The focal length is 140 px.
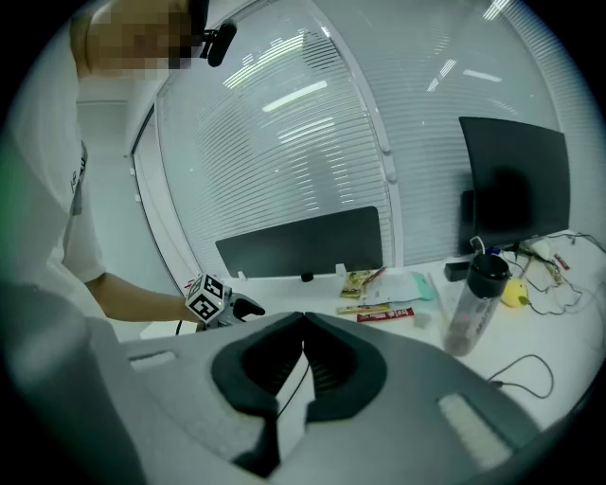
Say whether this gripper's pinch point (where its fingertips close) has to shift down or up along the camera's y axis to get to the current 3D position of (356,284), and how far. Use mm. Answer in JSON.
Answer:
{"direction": "down", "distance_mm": 101}

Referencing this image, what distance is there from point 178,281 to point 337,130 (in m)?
2.155

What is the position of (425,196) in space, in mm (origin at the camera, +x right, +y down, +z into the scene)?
(421, -152, 394)

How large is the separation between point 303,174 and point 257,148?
236mm

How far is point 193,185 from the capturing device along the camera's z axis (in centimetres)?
69.2

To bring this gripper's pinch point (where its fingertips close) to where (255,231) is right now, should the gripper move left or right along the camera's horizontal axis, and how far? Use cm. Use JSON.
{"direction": "left", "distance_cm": 20.9}

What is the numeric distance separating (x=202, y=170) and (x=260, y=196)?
0.421m

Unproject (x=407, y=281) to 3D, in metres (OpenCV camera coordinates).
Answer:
(0.322, 0.128, 0.377)

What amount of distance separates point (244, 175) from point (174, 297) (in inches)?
20.92

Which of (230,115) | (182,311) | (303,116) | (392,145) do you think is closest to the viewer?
(182,311)

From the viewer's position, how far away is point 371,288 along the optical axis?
418 mm

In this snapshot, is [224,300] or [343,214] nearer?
[224,300]

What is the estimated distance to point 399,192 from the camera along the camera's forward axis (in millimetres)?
419

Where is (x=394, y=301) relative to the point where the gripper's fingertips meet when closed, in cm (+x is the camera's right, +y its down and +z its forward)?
(25.3, 11.3, 22.6)

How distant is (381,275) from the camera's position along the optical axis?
472 mm

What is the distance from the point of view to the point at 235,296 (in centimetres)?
35.8

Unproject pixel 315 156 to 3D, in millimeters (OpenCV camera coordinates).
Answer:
(44, -300, 470)

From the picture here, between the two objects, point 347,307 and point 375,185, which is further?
point 375,185

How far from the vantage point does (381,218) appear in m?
0.468

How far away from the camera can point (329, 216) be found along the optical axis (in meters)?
0.491

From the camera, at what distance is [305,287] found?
1.842 ft

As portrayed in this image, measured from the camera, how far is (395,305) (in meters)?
0.335

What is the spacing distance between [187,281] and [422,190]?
2.323 m

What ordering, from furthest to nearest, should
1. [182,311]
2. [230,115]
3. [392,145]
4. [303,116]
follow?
[230,115]
[303,116]
[392,145]
[182,311]

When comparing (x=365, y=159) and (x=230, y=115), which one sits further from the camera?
(x=230, y=115)

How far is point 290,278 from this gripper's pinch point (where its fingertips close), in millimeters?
566

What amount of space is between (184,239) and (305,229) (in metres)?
0.955
